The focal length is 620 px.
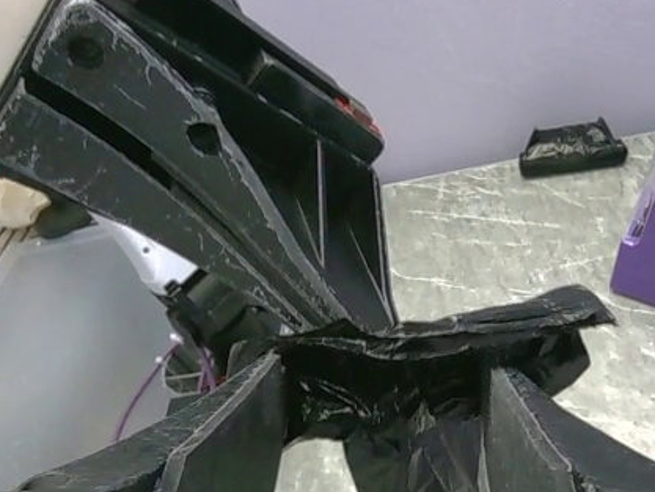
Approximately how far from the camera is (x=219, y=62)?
0.601 feet

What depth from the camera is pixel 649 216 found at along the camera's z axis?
0.50m

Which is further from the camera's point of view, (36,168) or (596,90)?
(596,90)

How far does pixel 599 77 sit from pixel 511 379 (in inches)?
28.01

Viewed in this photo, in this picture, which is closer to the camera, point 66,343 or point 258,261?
point 258,261

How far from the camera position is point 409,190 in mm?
812

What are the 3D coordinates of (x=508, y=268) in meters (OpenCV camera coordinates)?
(0.197, 0.024, 0.656)

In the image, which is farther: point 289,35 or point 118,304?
point 118,304

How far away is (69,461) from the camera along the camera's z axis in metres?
0.69

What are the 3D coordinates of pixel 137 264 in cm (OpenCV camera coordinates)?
(-17.3, 1.9, 59.3)

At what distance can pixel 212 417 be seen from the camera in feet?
0.34

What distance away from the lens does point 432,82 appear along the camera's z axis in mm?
761

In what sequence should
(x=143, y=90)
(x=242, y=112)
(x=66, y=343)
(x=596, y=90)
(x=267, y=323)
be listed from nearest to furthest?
(x=143, y=90)
(x=242, y=112)
(x=267, y=323)
(x=596, y=90)
(x=66, y=343)

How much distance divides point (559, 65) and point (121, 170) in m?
0.67

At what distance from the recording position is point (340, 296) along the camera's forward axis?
16.3cm

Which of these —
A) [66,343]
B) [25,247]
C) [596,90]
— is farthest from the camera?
[25,247]

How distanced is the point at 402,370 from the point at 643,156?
0.67 metres

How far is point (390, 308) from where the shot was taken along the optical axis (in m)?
0.18

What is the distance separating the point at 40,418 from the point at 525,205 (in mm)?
624

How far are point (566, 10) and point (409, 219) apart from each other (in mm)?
297

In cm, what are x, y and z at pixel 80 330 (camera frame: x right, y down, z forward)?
(-32.1, 11.3, 84.6)

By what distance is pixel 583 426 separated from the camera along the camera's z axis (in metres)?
0.09

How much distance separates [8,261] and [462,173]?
730 millimetres
